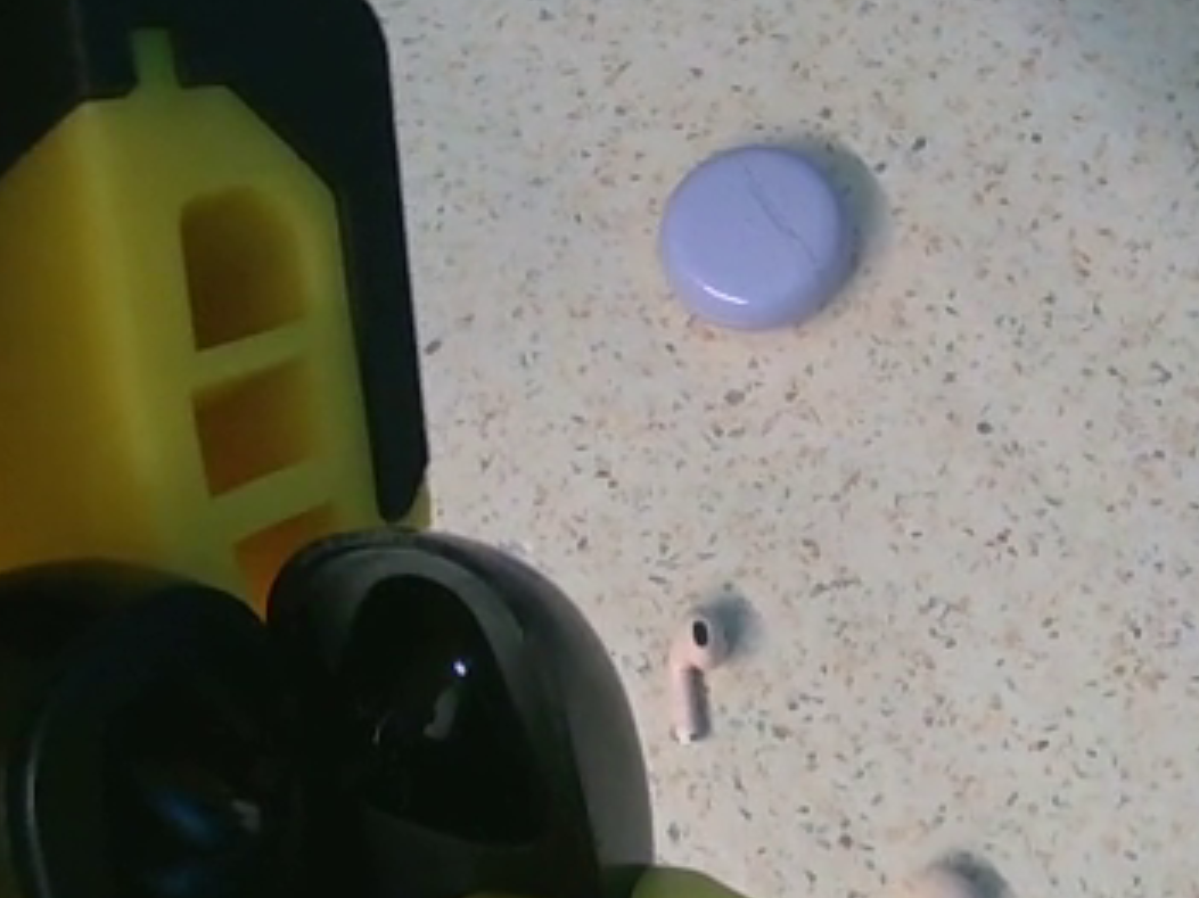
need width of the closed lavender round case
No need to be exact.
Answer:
5 cm
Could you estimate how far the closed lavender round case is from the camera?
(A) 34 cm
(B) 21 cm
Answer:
A
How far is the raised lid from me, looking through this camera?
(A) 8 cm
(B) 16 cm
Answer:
A
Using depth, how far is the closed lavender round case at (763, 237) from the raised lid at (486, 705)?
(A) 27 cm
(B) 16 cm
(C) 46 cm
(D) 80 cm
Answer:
A
